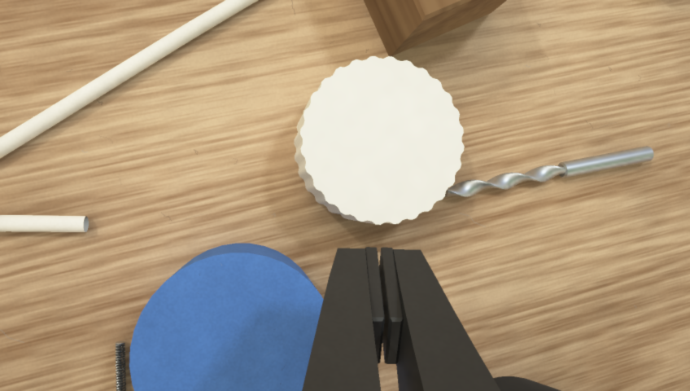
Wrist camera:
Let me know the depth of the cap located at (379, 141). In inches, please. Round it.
6 inches
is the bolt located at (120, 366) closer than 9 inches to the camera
Yes
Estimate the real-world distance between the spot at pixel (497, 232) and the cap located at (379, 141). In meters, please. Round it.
0.06 meters
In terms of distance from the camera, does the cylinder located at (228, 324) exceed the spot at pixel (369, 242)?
No
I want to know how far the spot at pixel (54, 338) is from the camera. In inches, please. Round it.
6 inches
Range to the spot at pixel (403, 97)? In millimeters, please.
150 millimeters
